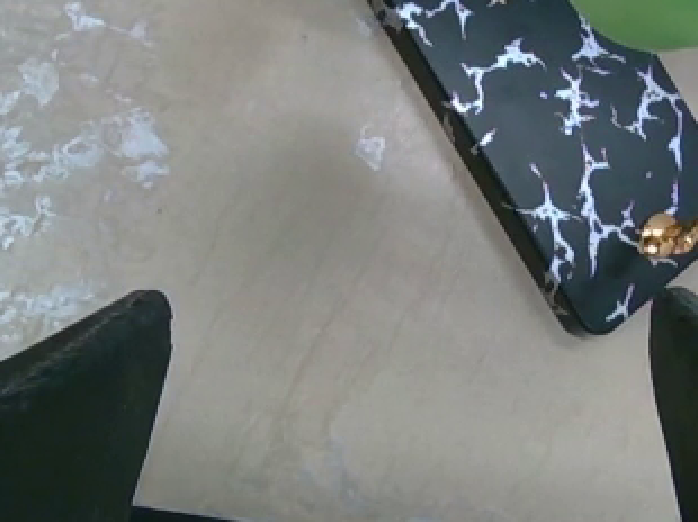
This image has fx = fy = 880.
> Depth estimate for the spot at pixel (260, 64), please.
0.427 metres
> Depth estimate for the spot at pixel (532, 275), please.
0.458 metres
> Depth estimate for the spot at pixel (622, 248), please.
0.457 metres
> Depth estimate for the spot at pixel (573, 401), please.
0.457 metres
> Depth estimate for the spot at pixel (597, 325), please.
0.446 metres
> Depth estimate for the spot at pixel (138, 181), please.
0.401 metres
